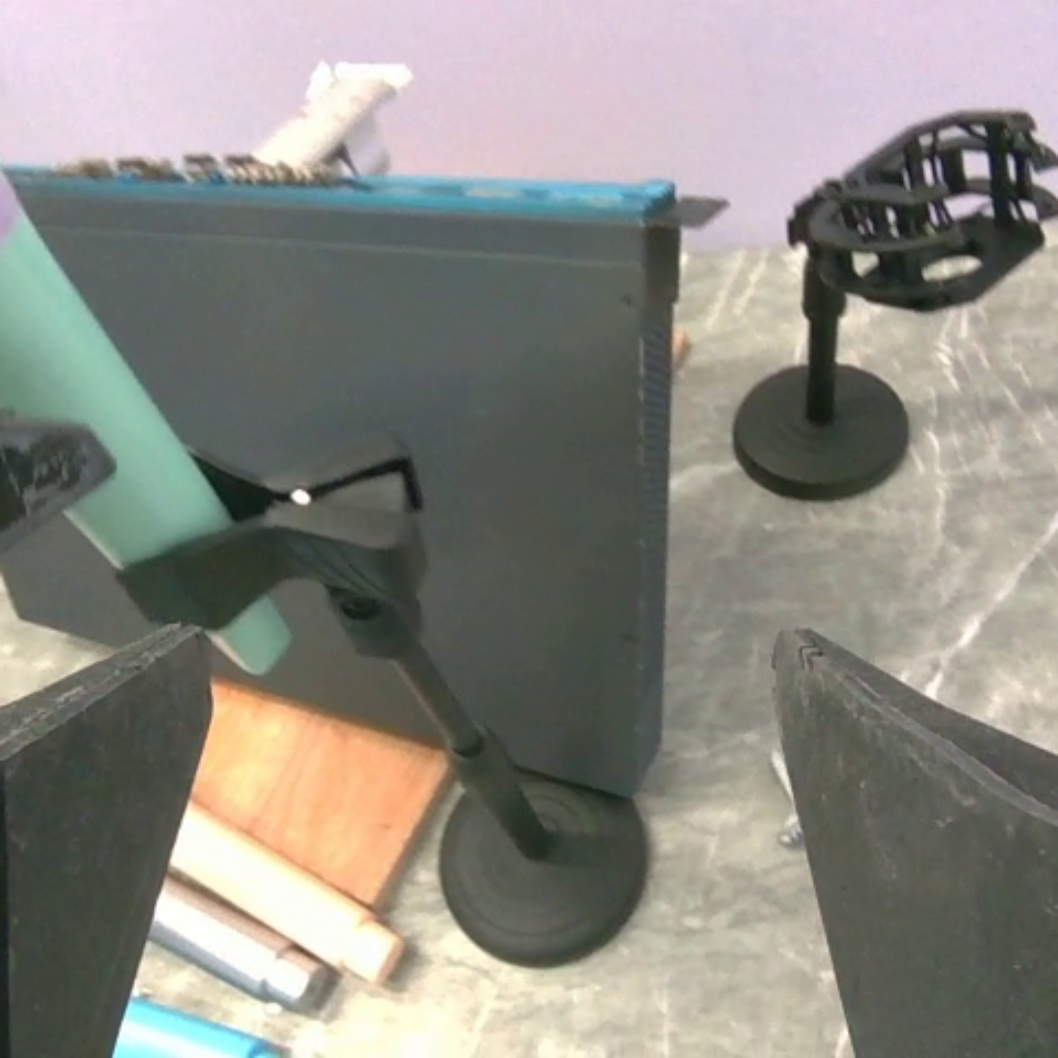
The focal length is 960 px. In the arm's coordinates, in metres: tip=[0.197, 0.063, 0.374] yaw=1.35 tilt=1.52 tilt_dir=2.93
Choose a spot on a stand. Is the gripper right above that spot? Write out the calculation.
Stand: pixel (519, 818)
Spot straight below the gripper: (699, 1040)
Offset right in the image ≈ -0.068 m
Offset up in the image ≈ 0.084 m
Image right, in the arm's axes = (cos(yaw), sin(yaw)) = (cos(1.35), sin(1.35)) = (0.219, 0.976)
Image up, in the arm's axes = (-sin(yaw), cos(yaw)) = (-0.976, 0.219)
Move = offset right * image right + offset up * image up = -0.068 * (0.219, 0.976) + 0.084 * (-0.976, 0.219) = (-0.097, -0.048) m
Goal = tip + move = (0.197, 0.063) + (-0.097, -0.048) = (0.100, 0.015) m
Length of the move = sqrt((-0.097)^2 + (-0.048)^2) = 0.108 m
Lined up (within 0.02 m)? 0.108 >= 0.02, so no
